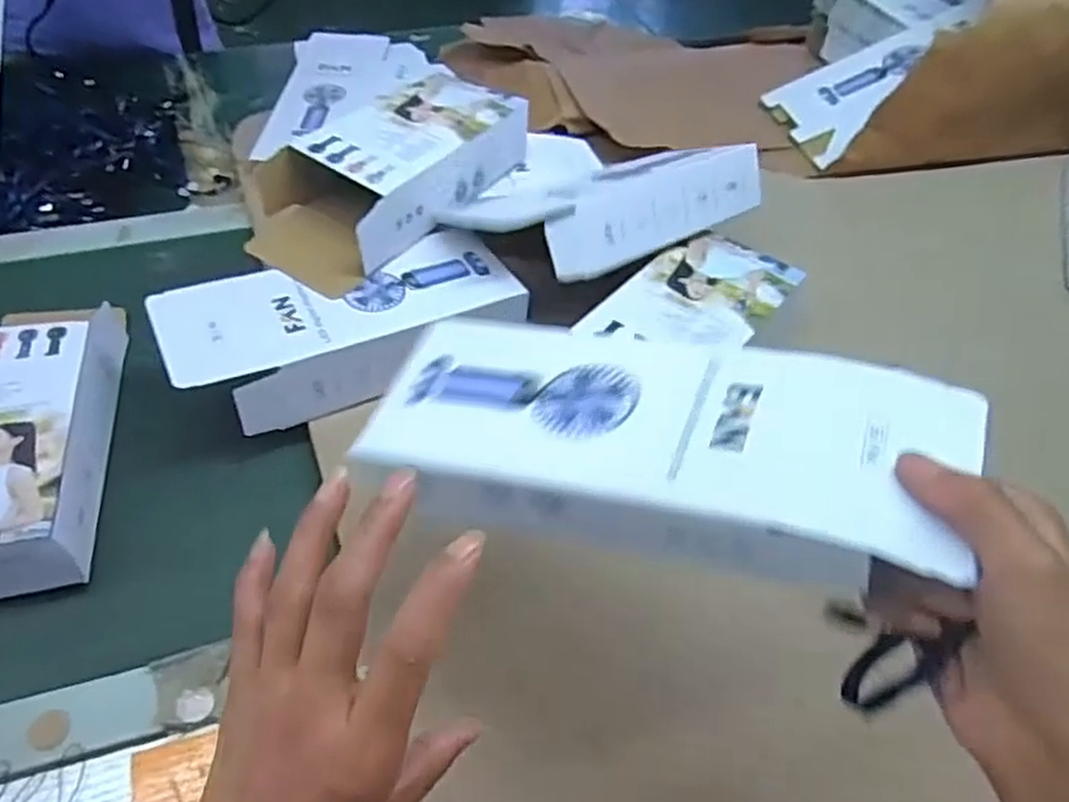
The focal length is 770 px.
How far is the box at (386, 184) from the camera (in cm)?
62.2
